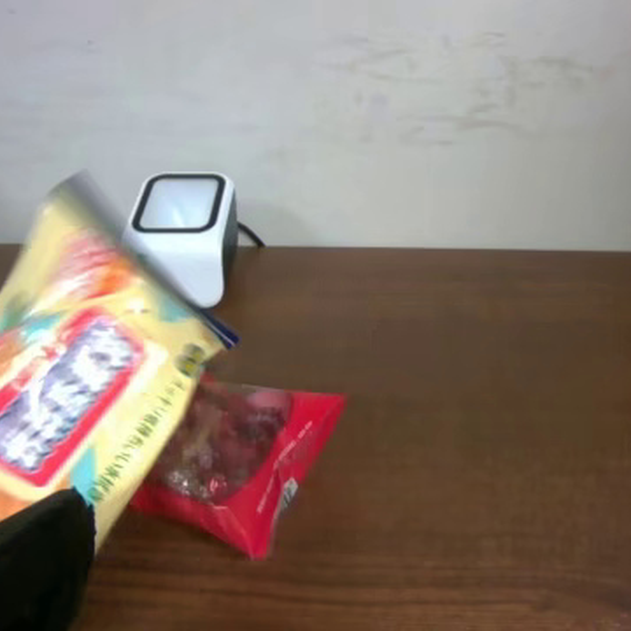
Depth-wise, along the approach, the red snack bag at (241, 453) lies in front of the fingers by 16.7cm.
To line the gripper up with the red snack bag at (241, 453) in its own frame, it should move 6.5cm to the left and 11.8cm down.
